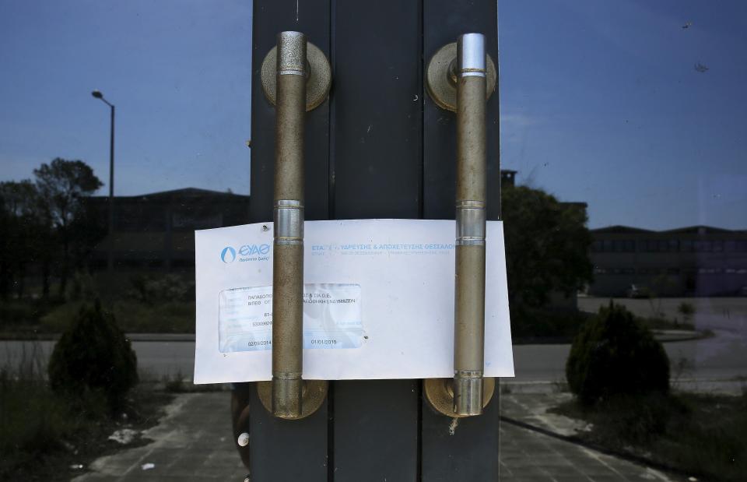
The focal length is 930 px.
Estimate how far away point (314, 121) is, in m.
0.681
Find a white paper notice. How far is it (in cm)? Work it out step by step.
Position in the image: (344, 301)
Opposite edges: (197, 304), (507, 299)
Span in pixels = √((507 - 197)² + (304 - 299)²) = 310 px
True span ≈ 22.5 cm
Depth = focal length · true span / span in pixels = 930 · 22.5 / 310 = 67.5 cm
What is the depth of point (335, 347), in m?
0.667
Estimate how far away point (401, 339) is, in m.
0.669
